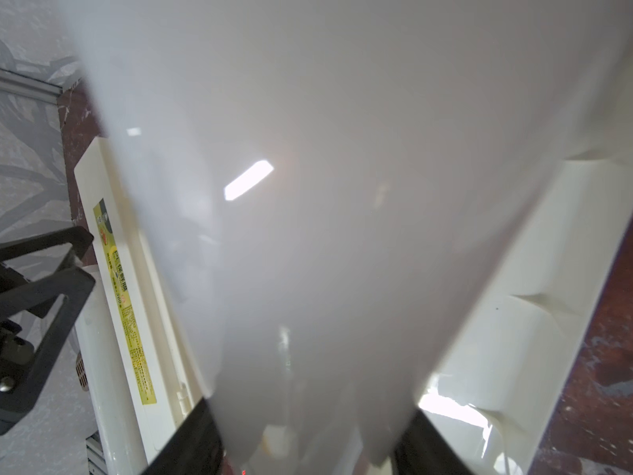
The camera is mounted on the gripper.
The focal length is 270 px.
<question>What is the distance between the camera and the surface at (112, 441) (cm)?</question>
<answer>The depth is 38.9 centimeters.</answer>
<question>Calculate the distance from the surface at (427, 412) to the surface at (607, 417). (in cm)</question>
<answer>~10.6 centimeters</answer>
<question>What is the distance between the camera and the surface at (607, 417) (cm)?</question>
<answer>17.4 centimeters, roughly.</answer>
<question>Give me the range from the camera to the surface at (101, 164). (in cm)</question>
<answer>Somewhere near 27.6 centimeters.</answer>
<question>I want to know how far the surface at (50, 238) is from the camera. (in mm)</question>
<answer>Somewhere near 200 millimeters.</answer>
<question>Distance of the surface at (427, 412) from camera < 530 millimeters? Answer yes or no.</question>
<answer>yes</answer>
